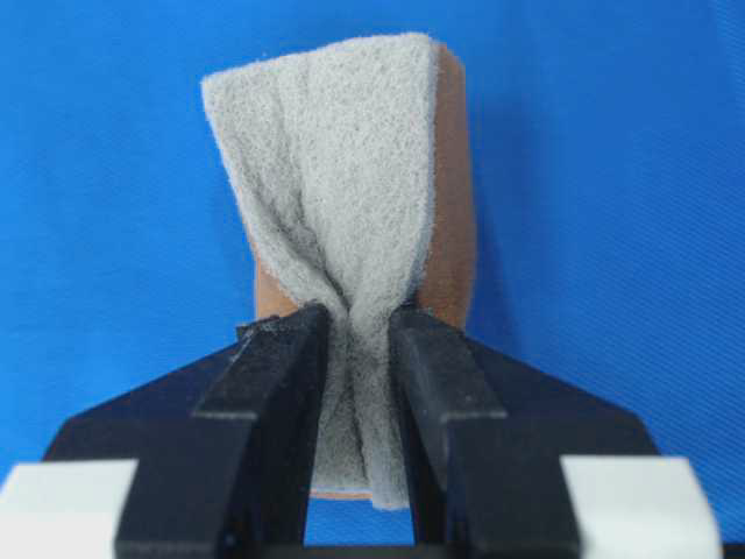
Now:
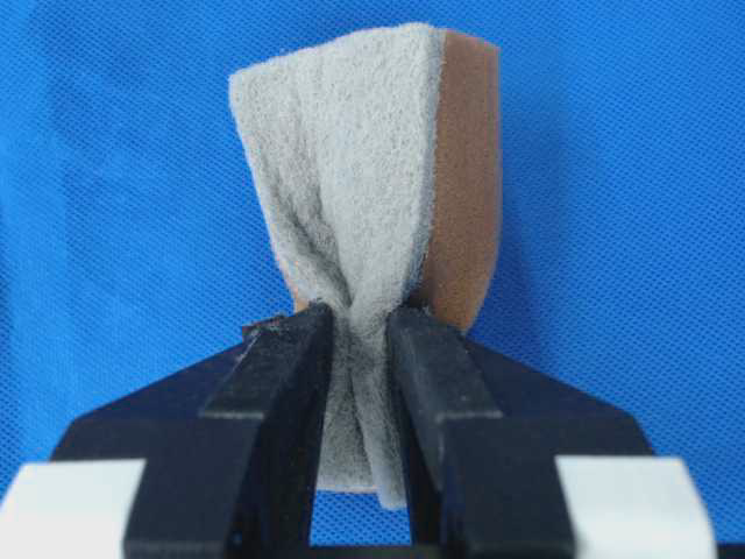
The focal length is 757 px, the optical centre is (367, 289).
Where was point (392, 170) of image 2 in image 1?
moved
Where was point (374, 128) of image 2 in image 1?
moved
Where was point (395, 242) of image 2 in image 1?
moved
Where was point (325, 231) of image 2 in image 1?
moved
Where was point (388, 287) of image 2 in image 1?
moved
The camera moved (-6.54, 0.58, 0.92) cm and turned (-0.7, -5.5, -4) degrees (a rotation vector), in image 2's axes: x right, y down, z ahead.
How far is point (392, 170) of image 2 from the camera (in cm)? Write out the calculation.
Same point in image 1: it moved, so can't triangulate
Estimated depth ≈ 15.4 cm
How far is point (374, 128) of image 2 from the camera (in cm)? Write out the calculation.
Same point in image 1: it moved, so can't triangulate
Estimated depth ≈ 15.4 cm
